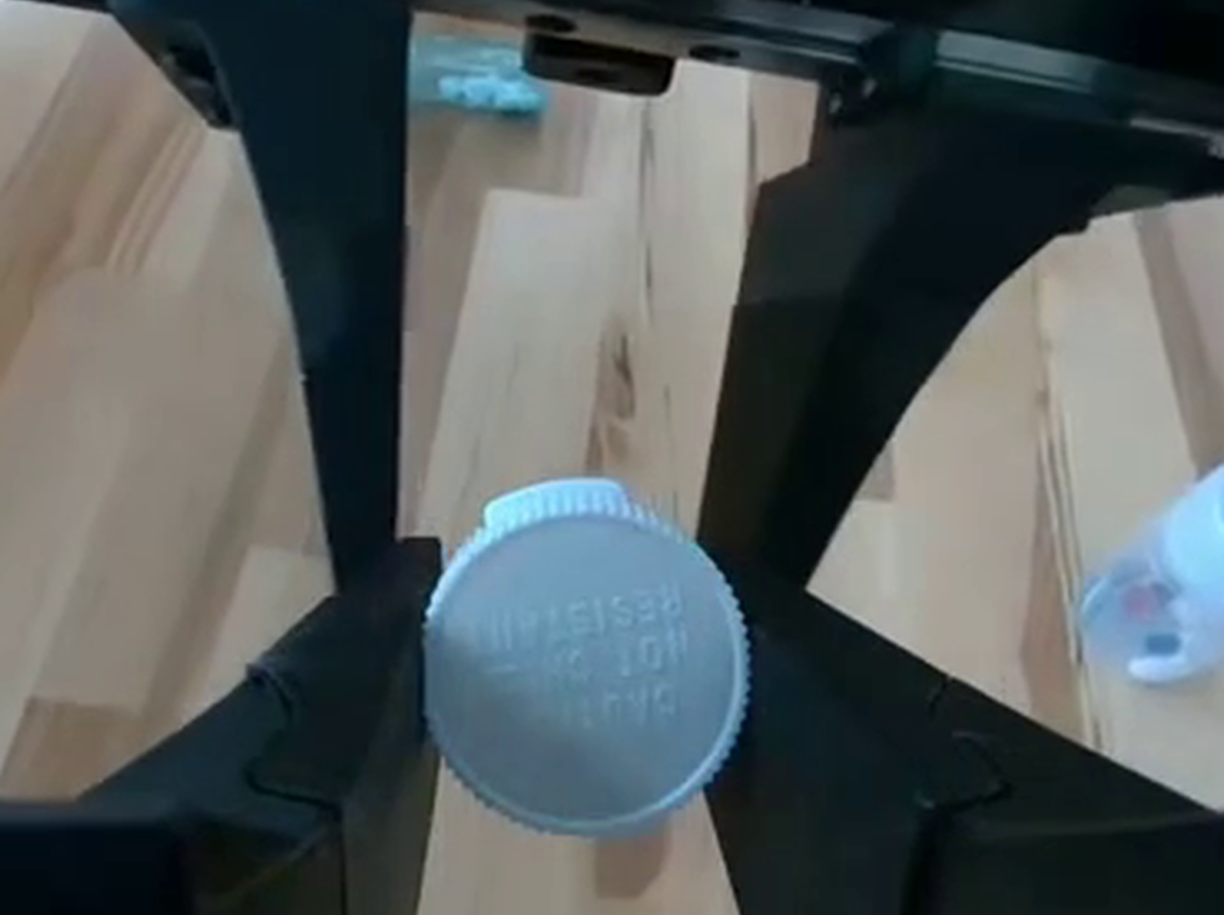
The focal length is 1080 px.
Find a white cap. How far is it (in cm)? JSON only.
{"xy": [582, 631], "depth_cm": 8.3}
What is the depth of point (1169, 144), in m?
0.124
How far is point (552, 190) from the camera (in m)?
0.381
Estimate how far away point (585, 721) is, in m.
0.082
